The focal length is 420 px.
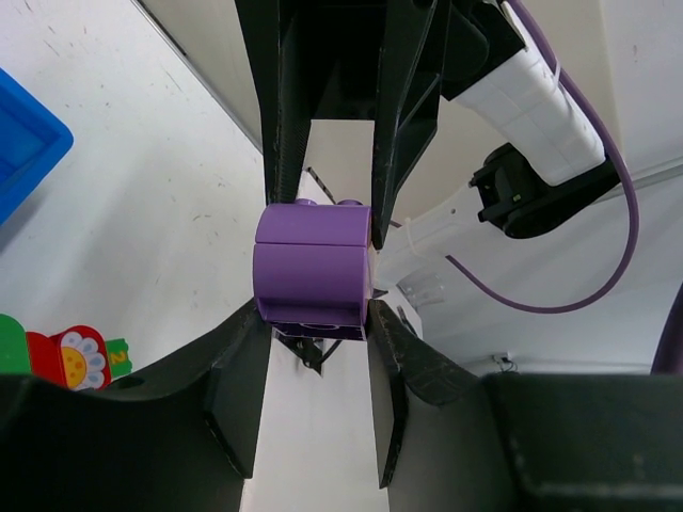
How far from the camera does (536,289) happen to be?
1215 millimetres

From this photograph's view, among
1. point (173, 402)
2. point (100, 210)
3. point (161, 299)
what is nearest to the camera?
point (173, 402)

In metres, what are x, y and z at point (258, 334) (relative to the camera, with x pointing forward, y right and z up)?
(0.124, -0.022, -0.022)

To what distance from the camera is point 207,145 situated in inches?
23.98

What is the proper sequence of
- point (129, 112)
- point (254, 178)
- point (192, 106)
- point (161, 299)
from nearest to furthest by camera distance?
point (161, 299) < point (129, 112) < point (192, 106) < point (254, 178)

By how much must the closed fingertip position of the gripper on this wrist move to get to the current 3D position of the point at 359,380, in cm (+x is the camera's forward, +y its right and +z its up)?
(62.7, 5.3, -20.6)

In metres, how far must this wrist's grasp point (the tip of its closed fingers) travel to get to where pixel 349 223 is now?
0.041

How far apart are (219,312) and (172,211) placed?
5.31 inches

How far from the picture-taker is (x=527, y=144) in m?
0.353

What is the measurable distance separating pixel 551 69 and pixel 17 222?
445 mm

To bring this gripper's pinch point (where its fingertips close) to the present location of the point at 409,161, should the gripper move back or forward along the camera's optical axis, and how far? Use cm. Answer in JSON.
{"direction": "forward", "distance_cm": 2.3}

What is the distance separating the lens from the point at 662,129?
778 mm

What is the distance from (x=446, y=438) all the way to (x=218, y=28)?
30.45 inches

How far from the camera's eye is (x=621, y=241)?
104.5 centimetres

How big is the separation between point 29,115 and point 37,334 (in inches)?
6.32

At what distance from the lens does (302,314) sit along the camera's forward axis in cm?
12.5

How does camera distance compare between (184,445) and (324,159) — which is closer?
(184,445)

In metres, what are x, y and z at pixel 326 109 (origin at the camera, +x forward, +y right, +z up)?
(0.194, -0.003, 0.070)

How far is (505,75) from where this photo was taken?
279 millimetres

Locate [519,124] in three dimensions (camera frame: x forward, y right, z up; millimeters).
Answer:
(330, 147, 108)

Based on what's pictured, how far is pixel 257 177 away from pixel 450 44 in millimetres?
509

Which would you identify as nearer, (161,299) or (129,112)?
(161,299)

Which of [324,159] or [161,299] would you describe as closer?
[161,299]

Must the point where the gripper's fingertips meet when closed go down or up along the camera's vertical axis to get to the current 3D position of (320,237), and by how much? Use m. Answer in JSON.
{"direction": "up", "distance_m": 0.023}

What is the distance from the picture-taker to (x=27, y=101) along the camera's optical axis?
0.979 ft

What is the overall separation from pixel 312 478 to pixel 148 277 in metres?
0.347

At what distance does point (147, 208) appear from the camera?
18.70 inches
